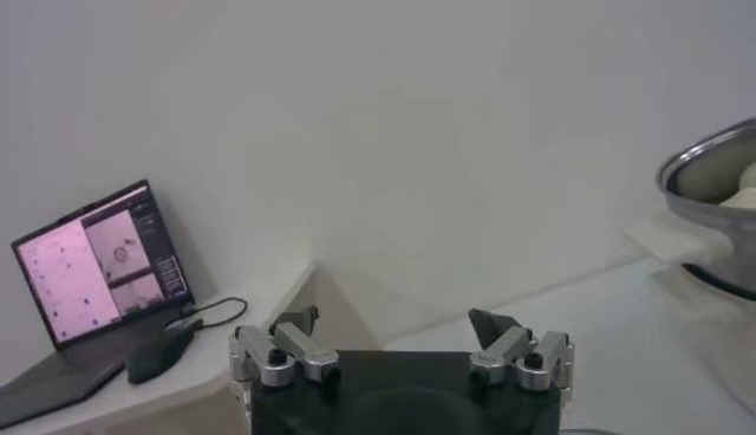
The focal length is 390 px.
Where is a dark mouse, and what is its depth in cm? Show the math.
Location: (156, 355)
Opposite edges: (127, 374), (201, 327)
Apparent size = √((201 - 127)² + (374 - 327)²) = 88 px
Real size ≈ 11.4 cm
Depth = focal length · real size / apparent size = 390 · 11.4 / 88 = 50.5 cm
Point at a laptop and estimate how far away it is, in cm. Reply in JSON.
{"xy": [98, 260], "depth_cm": 75.5}
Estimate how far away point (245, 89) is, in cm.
66.0
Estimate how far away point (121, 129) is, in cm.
71.1
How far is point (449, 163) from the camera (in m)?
0.64
